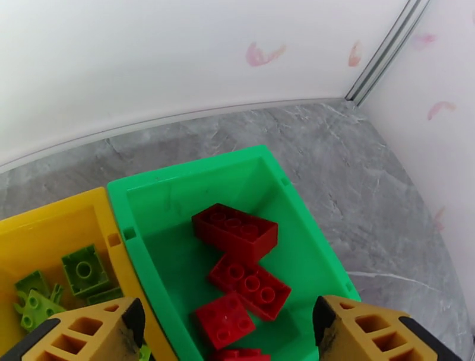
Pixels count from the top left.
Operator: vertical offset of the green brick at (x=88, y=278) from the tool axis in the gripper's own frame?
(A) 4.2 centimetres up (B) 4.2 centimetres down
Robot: (B)
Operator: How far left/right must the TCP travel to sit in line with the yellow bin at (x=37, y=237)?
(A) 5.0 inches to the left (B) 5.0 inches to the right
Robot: (A)
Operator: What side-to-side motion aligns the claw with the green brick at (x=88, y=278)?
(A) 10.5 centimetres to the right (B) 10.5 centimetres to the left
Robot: (B)
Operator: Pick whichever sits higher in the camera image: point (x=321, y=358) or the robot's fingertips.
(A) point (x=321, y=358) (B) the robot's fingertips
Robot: (B)
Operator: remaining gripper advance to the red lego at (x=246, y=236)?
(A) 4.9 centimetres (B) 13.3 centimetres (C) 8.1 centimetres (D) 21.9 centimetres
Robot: (C)
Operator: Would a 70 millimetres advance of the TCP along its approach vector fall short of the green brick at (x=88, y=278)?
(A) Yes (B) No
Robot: (B)
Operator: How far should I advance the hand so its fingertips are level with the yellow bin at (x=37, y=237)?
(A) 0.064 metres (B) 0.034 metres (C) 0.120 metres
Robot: (B)
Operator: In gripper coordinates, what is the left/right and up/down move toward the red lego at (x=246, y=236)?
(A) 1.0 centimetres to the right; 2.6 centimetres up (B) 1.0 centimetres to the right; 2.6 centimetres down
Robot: (B)
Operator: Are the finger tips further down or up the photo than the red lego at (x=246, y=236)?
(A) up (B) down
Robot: (B)
